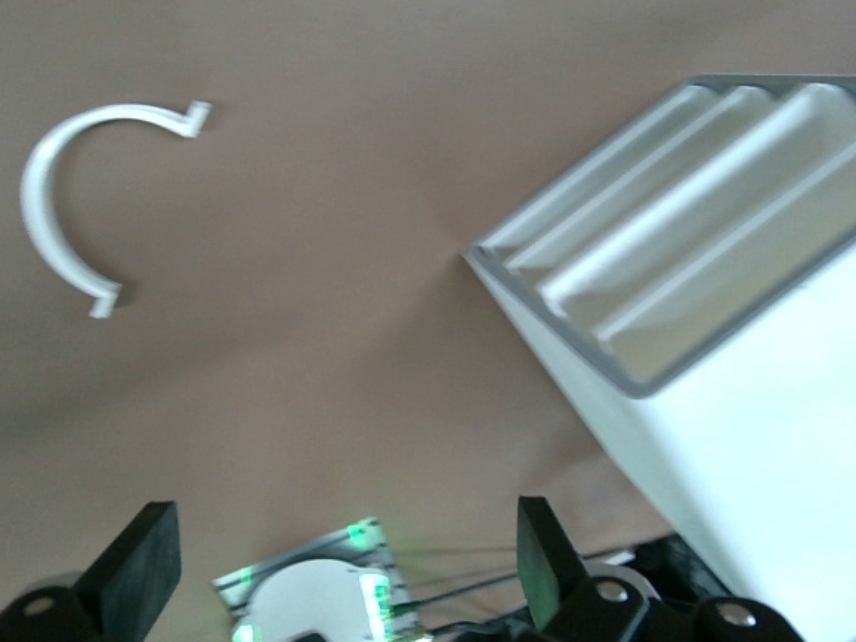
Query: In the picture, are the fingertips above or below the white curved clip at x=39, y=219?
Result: below
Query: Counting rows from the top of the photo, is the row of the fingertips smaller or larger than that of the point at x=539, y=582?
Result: smaller
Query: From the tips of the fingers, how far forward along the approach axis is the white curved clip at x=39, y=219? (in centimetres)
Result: 28.4 cm
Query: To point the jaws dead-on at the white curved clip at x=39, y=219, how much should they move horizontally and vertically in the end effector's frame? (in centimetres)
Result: 25.9 cm left, 9.5 cm up
